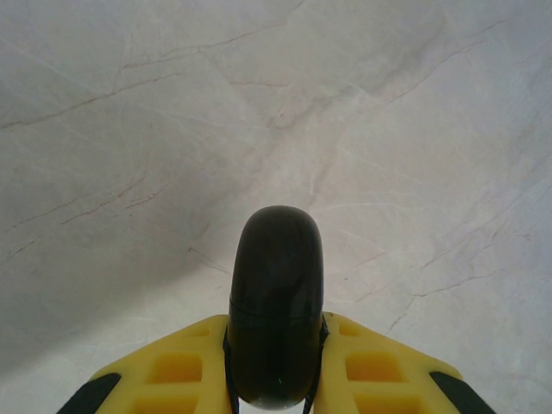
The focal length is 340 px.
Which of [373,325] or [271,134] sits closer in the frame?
[271,134]

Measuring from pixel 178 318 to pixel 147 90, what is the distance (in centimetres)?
8.2

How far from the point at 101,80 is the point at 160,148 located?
0.094 feet

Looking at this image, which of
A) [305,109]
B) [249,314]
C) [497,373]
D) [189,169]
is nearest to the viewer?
[249,314]

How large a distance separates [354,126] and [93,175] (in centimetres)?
12.1

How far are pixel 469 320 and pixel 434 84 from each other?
0.15 m

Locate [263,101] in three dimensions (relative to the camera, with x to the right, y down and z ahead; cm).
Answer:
(-0.3, -4.5, 14.3)

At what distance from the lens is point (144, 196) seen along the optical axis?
4.64 inches

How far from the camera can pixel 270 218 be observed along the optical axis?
0.08 m

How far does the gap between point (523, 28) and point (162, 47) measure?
0.30m

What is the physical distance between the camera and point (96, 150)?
11.0 centimetres

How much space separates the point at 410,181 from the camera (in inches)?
7.57

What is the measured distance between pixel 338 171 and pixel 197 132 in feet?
0.23

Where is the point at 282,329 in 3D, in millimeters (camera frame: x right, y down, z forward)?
(2, 23, 64)

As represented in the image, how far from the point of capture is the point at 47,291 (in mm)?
103

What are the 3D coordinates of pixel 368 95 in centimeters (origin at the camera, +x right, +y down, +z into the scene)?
(5.1, -5.9, 17.6)

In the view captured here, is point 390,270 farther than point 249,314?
Yes

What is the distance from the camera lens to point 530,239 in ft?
0.89

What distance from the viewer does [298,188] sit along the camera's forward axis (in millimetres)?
152

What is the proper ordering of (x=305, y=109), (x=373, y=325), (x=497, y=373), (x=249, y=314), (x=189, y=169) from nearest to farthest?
(x=249, y=314)
(x=189, y=169)
(x=305, y=109)
(x=373, y=325)
(x=497, y=373)

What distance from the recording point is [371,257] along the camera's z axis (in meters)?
0.17

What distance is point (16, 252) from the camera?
99 mm

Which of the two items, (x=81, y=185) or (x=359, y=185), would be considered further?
(x=359, y=185)
